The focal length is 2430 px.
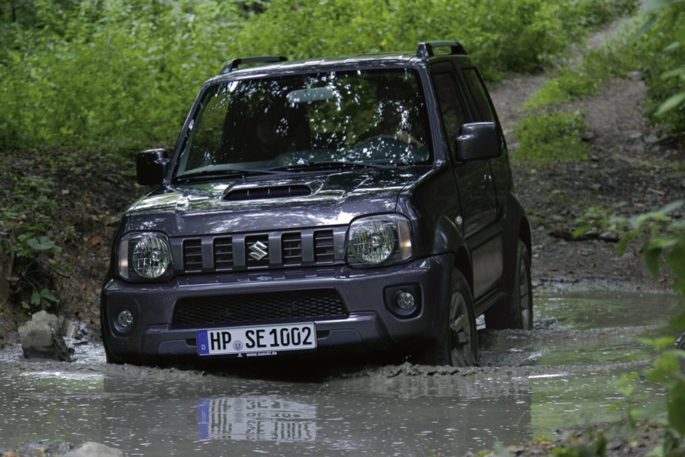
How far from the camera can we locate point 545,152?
1383 inches

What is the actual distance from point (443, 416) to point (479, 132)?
125 inches

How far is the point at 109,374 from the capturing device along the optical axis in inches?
519

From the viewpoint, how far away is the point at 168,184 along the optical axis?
1427 cm

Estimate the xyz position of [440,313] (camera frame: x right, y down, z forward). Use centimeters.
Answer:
(51, 44, 1251)

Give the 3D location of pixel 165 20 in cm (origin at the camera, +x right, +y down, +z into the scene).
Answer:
(-259, -303, 3544)

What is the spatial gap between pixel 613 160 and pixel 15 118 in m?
8.34

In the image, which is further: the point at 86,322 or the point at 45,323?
the point at 86,322

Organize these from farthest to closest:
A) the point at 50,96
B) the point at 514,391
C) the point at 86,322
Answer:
the point at 50,96, the point at 86,322, the point at 514,391

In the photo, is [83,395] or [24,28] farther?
[24,28]

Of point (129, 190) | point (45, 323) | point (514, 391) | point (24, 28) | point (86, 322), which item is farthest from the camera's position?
point (24, 28)

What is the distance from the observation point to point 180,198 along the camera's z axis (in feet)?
43.7

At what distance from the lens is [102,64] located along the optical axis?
107 ft

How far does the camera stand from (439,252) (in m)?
12.7

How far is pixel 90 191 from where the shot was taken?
24078 mm

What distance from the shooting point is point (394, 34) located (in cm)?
3955

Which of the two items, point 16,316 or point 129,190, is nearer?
point 16,316

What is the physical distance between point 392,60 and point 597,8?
1740 inches

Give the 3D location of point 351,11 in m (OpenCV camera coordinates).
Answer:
(0.13, -3.38, 37.89)

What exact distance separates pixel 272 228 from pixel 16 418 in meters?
1.75

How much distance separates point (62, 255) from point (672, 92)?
1809cm

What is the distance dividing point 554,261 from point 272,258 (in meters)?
13.5

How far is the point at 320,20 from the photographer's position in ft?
115
